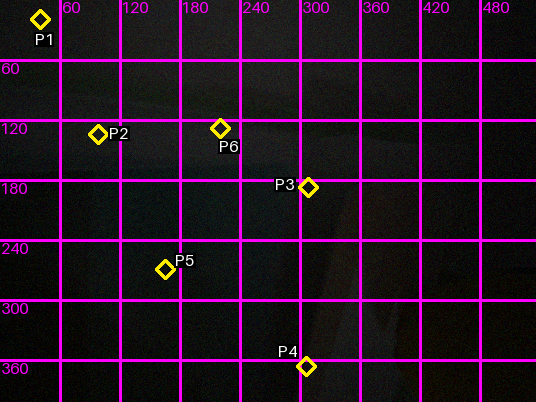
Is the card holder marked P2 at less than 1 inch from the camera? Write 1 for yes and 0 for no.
0

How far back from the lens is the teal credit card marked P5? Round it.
3 inches

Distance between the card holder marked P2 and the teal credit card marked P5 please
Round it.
1 inch

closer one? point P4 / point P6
point P6

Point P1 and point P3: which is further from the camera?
point P3

